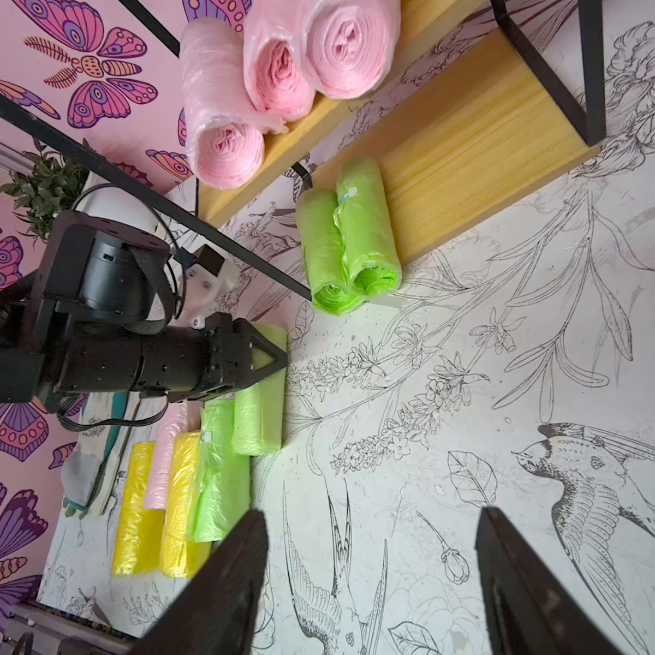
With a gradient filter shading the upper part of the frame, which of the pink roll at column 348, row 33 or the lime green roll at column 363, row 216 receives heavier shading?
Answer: the pink roll
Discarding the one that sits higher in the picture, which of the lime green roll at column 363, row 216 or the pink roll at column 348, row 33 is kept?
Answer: the lime green roll
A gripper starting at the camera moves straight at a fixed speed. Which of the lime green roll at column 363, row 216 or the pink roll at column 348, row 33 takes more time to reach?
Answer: the lime green roll
